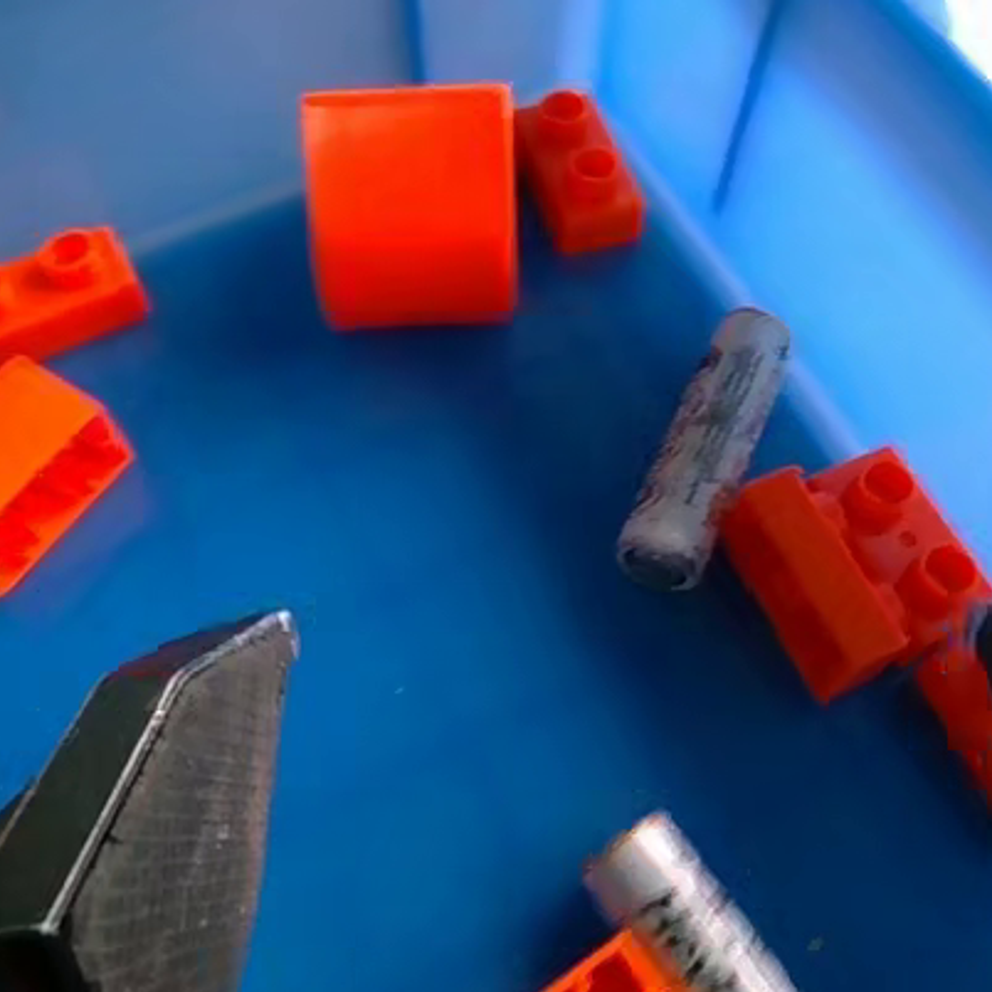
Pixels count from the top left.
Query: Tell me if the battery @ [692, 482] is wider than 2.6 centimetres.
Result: no
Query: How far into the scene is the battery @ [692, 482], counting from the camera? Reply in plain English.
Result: From the lens, the battery @ [692, 482] is about 6.3 inches away.
